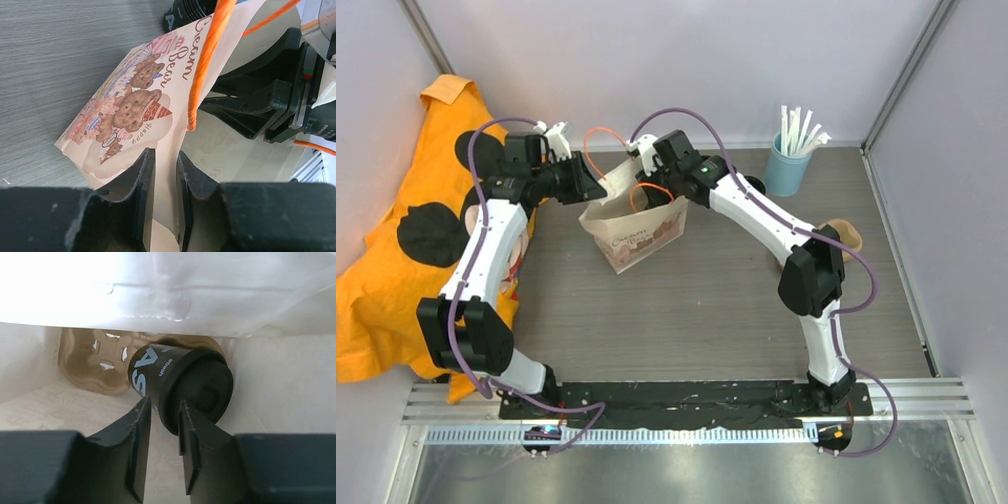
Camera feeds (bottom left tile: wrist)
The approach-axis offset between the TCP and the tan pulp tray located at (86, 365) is 6 cm.
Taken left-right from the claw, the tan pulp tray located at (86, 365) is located 8 cm to the left.
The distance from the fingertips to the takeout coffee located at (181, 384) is 3 cm.
